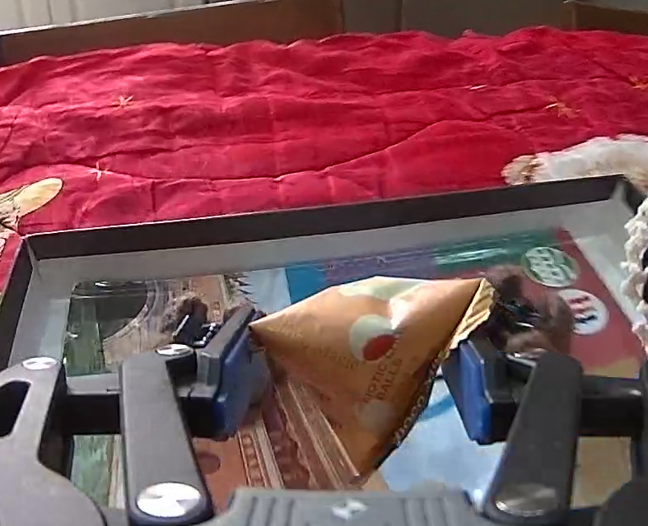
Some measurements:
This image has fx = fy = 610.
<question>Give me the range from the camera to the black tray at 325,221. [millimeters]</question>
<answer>296</answer>
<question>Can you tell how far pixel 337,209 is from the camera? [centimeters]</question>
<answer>29.4</answer>
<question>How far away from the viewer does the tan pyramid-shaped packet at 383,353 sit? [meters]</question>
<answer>0.137</answer>
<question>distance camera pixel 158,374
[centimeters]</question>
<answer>10.2</answer>
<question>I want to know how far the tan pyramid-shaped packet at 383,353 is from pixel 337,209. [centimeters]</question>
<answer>16.4</answer>
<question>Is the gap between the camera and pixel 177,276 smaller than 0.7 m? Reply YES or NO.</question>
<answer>YES</answer>
